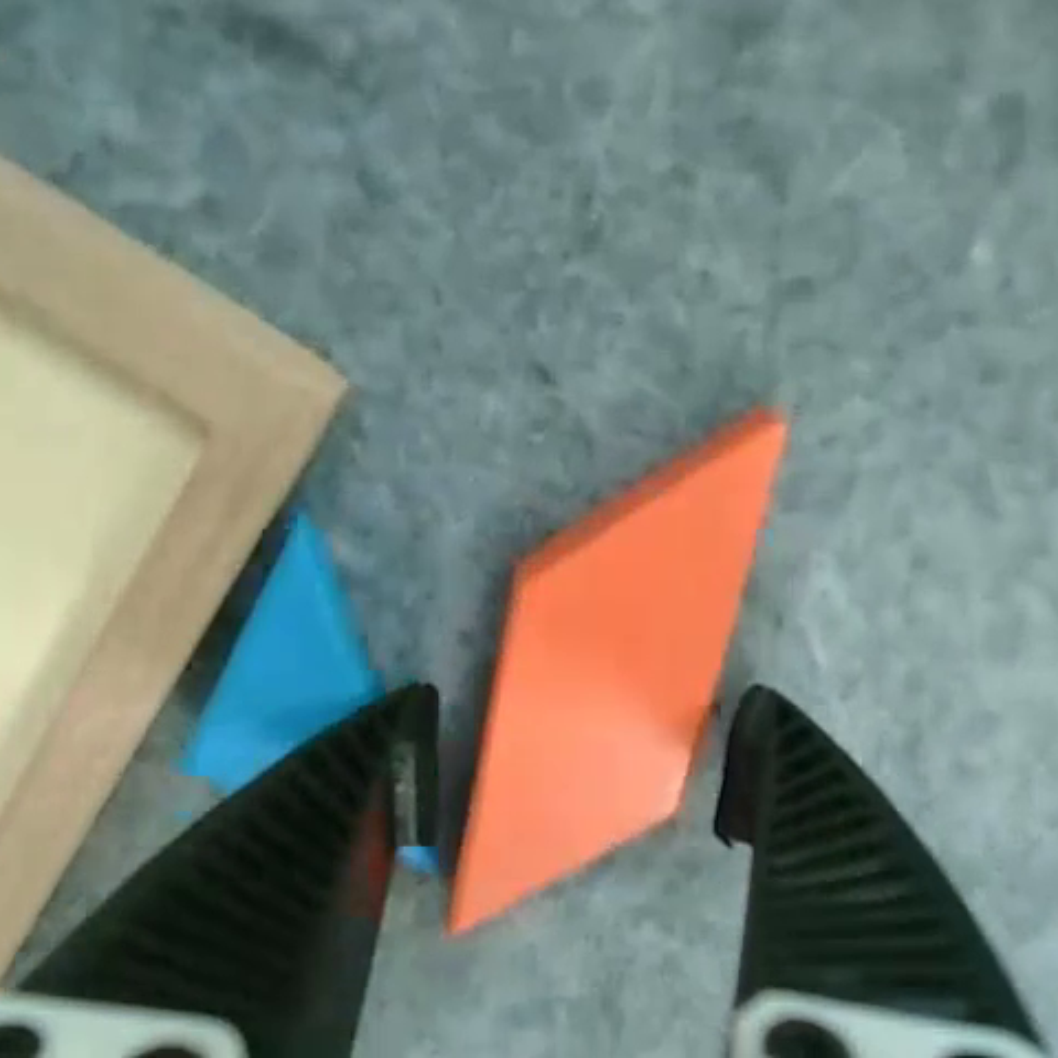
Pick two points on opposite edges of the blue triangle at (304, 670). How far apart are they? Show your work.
Physical size ≈ 1.7 cm
Edges: (238, 639), (368, 700)
Size in pixels = √((368 − 238)² + (700 − 639)²) = 144 px
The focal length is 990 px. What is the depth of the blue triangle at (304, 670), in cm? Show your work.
Depth = focal length × physical size / size in pixels = 990 × 1.7 / 144 = 11.7 cm
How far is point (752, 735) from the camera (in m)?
0.11
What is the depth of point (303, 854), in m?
0.09
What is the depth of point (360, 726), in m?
0.11
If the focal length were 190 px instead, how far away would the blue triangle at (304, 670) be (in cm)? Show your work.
Depth = focal length × physical size / size in pixels = 190 × 1.7 / 144 = 2.2 cm
